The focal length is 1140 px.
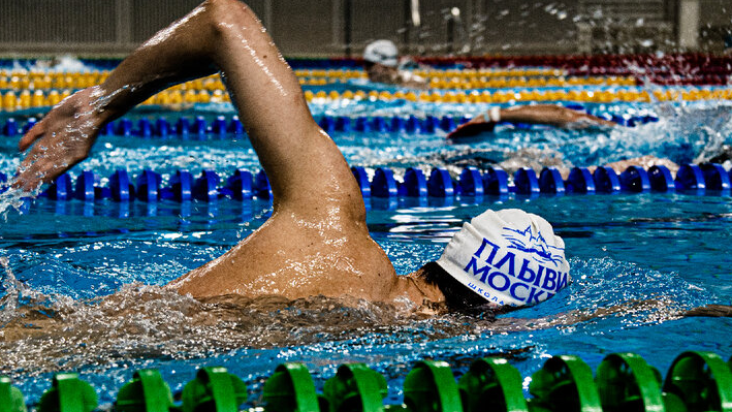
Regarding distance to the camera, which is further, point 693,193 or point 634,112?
point 634,112

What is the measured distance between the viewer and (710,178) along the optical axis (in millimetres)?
5840

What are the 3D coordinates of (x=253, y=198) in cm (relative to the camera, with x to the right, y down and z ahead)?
(-53, -3, 539)

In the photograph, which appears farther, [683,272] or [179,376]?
[683,272]

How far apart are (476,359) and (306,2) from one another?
16337 millimetres

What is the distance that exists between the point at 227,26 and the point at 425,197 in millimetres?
3030

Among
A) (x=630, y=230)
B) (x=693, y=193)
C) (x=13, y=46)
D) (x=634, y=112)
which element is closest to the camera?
(x=630, y=230)

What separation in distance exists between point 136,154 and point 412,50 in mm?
11217

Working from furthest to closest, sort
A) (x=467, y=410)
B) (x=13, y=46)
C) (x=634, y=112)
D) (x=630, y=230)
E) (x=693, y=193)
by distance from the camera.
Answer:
(x=13, y=46)
(x=634, y=112)
(x=693, y=193)
(x=630, y=230)
(x=467, y=410)

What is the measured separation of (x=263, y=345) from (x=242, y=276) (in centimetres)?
17

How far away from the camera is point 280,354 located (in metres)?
2.57

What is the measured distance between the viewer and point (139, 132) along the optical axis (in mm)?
7773

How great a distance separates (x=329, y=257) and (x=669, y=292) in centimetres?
134

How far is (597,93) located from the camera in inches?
393

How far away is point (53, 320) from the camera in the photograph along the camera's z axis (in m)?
2.57

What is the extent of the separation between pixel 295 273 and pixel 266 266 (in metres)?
0.07

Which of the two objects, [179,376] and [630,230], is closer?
[179,376]

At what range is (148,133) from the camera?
7.75 m

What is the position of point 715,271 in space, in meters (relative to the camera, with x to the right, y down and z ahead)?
(1.19, 0.22, 3.93)

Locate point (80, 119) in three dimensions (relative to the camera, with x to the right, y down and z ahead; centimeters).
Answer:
(-66, -20, 262)

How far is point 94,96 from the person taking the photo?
2635 mm

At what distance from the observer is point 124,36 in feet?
58.1

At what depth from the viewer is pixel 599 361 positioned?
9.20 feet
